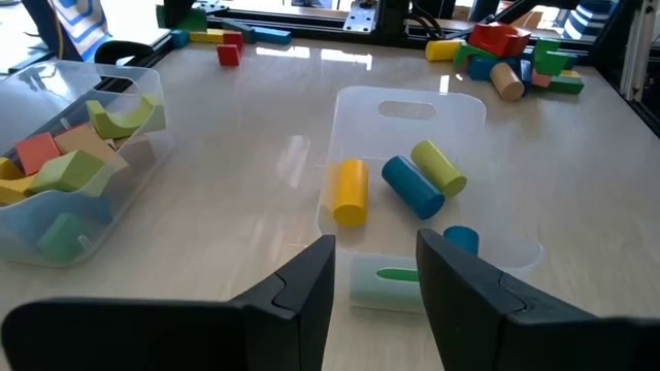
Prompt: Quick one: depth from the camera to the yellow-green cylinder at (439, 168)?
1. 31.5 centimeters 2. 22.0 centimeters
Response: 1

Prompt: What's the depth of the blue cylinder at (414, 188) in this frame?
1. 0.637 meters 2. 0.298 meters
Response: 2

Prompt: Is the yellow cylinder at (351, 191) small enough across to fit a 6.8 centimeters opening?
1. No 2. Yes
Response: 2

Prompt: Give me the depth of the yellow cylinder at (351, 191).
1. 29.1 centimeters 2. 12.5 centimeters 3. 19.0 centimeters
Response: 1

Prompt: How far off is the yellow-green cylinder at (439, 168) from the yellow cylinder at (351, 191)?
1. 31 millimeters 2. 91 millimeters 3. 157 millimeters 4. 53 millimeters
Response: 2

